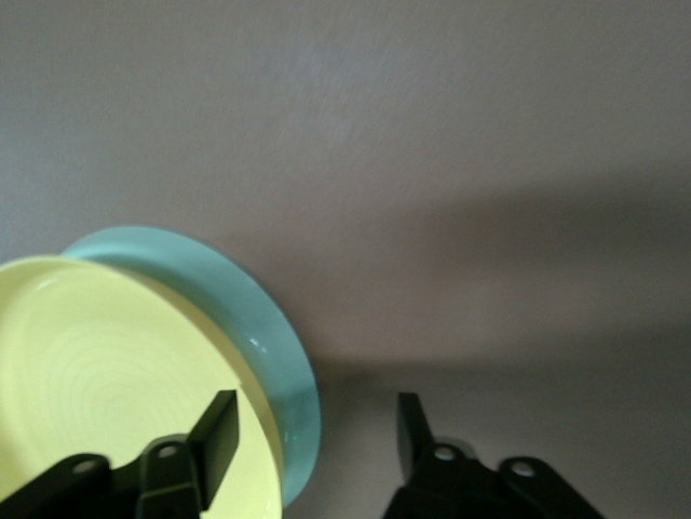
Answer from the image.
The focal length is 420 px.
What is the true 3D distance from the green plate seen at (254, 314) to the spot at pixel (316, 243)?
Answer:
Around 4.3 centimeters, point to point.
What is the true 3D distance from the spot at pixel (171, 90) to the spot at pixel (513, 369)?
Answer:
Around 18.6 centimeters, point to point.
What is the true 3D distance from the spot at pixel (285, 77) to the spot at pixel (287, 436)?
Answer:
Around 15.5 centimeters, point to point.
